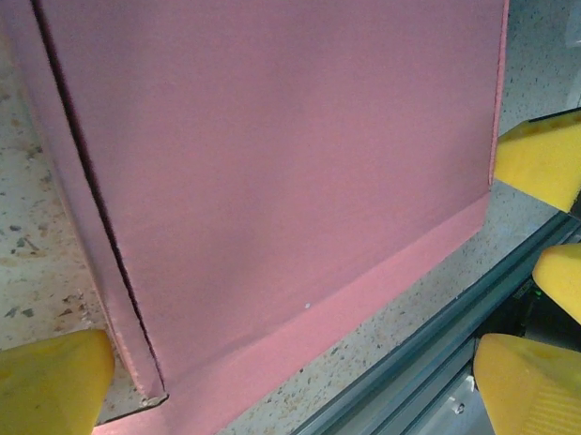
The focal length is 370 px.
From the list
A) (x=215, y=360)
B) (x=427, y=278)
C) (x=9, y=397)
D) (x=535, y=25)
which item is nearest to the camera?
(x=9, y=397)

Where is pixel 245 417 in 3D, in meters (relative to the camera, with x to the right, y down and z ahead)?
(-0.020, 0.087, 0.157)

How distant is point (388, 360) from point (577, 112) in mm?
183

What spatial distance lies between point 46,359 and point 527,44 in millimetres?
332

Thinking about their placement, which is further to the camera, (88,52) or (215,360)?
(215,360)

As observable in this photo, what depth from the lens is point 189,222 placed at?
0.093 m

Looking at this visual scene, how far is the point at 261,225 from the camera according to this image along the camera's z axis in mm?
107

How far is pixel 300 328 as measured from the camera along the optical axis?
0.129m

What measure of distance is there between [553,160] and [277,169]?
177 millimetres

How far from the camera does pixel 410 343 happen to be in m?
0.255

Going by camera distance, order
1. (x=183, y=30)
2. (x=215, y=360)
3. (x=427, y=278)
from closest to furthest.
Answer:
1. (x=183, y=30)
2. (x=215, y=360)
3. (x=427, y=278)

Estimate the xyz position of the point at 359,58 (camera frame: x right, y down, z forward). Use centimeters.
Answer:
(2.2, -5.0, 11.5)

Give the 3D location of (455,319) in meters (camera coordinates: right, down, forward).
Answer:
(0.137, 0.084, 0.302)

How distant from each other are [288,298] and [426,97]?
9.3cm

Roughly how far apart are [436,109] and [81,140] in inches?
5.07

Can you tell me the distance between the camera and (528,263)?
1.276 feet

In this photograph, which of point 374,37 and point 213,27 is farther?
point 374,37

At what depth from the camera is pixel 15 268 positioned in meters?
0.091

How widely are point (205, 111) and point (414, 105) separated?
0.278ft

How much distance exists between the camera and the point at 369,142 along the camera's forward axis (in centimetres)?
12.7

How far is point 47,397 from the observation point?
0.231ft

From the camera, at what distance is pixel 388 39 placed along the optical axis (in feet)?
0.397

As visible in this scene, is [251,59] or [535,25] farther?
[535,25]
